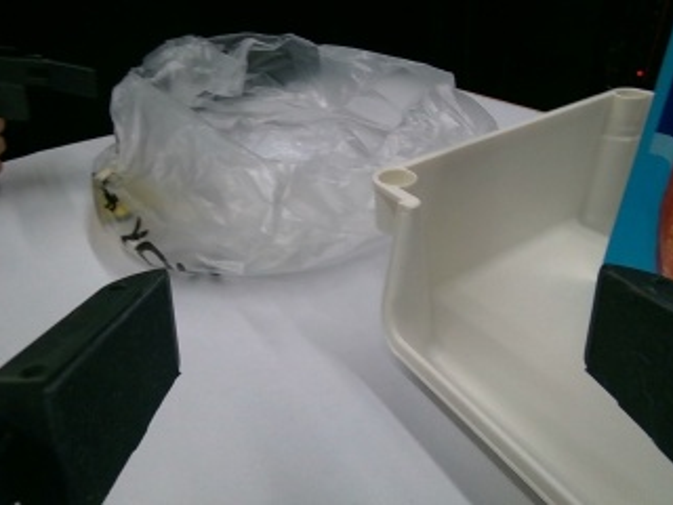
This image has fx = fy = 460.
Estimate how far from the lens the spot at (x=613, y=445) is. Roughly 0.174 meters.
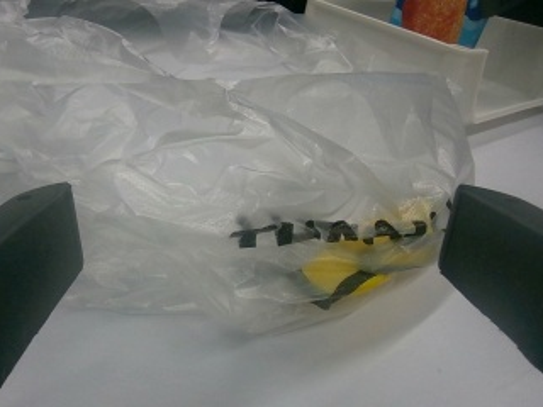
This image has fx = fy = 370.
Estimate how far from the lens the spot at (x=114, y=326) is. Roughly 0.154 meters.
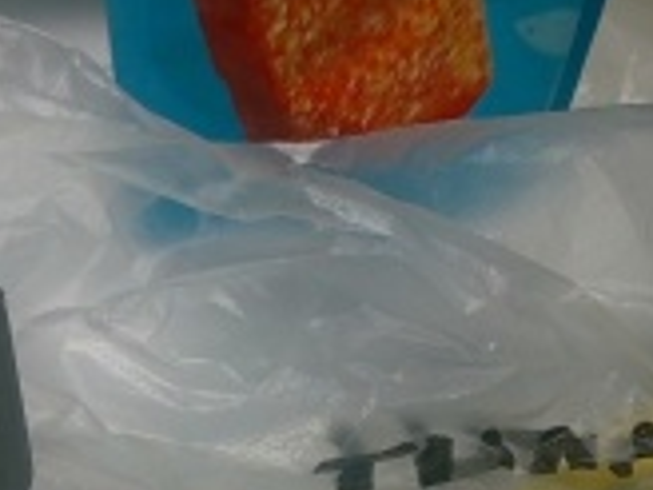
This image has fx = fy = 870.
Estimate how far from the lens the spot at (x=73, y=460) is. Roughly 0.159 meters.
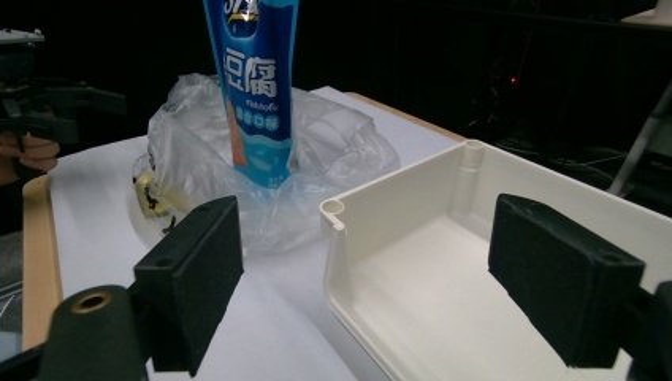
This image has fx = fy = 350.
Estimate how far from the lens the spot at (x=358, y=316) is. Roughly 0.271 meters.
